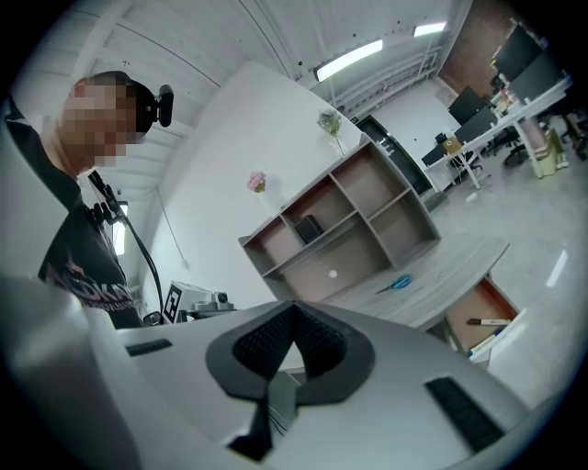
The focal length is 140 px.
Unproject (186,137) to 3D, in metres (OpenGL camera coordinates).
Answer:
(-1.226, 1.126, -1.152)

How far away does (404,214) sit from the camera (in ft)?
1.97

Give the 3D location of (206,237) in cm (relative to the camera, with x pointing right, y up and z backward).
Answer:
(-77.5, -1.3, -111.9)

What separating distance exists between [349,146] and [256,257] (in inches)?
33.00

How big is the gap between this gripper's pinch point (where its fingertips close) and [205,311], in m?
0.16

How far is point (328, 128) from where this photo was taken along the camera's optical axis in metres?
0.60

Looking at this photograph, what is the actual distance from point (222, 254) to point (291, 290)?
0.64m

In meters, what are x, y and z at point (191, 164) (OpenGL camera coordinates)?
(-1.025, 0.715, -1.126)

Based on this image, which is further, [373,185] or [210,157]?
[210,157]

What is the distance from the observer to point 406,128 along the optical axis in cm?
225.6

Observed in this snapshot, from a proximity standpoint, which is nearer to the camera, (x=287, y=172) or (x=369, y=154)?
(x=369, y=154)

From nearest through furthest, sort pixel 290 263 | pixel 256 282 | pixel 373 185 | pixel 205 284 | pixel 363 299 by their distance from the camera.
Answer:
pixel 363 299
pixel 373 185
pixel 290 263
pixel 256 282
pixel 205 284

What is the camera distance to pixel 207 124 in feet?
3.35

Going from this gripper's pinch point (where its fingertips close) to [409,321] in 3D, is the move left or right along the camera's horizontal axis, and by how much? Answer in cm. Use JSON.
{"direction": "right", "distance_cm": 32.6}

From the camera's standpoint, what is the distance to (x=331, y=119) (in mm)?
555

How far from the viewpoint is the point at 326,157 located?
2.372ft

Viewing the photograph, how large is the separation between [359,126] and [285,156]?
10.834ft

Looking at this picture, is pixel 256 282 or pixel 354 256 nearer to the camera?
pixel 354 256

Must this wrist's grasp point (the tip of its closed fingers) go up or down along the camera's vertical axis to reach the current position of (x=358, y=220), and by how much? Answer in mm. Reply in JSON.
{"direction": "up", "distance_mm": 130}

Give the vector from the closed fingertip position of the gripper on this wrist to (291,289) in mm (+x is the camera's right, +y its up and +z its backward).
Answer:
(-6, -290, -747)

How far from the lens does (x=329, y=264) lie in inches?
29.97

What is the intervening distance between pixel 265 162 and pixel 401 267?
984 millimetres

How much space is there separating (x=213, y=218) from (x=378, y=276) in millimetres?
1225

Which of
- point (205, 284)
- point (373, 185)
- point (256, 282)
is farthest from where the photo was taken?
point (205, 284)

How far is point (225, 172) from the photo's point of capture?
0.97 metres

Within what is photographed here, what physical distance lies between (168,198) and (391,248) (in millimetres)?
2209

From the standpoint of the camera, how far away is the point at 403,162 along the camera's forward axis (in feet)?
8.14
